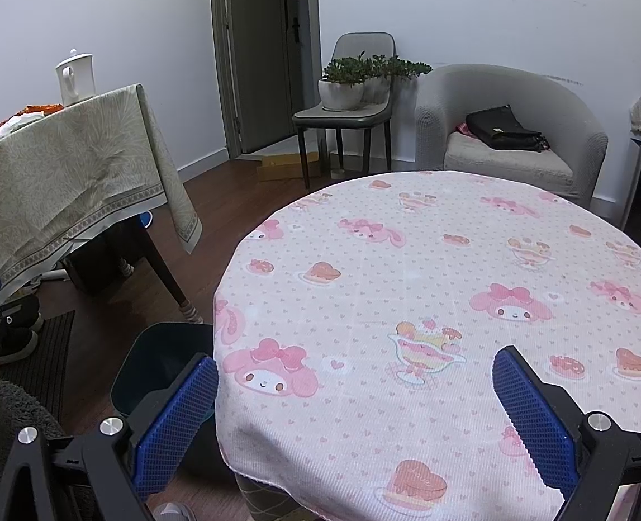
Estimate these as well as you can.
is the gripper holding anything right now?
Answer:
no, there's nothing between its blue pads.
Check whether the distance from the camera to pixel (451,420) exceeds 9 cm.
Answer:
Yes
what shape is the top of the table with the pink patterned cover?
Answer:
round
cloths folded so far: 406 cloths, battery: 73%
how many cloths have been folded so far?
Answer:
406 cloths
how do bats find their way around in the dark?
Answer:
most of them use echolocation, making calls and listening for the echoes.
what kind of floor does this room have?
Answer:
dark brown, wood-look floor
What's the distance from my viewpoint to pixel (357,135)?
Answer:
Around 188.5 cm.
Need the camera-distance difference: pixel (286,146) minus the pink cartoon cloth at pixel (445,301).
Answer:
My estimate is 235.3 cm.
How big is the depth gap between pixel (503,76) and pixel (417,242)?
Answer:
By about 89.2 cm.
